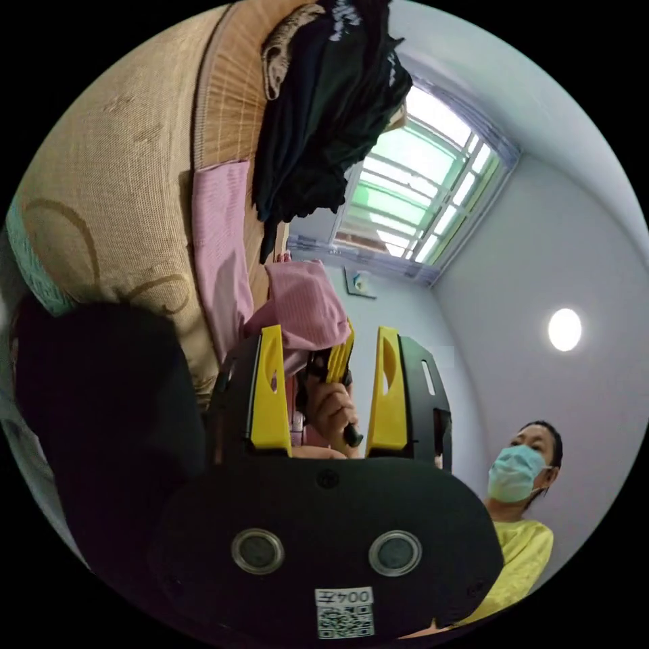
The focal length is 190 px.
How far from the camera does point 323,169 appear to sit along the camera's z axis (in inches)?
22.69

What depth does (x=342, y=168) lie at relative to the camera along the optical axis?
601 millimetres

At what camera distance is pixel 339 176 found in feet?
2.068
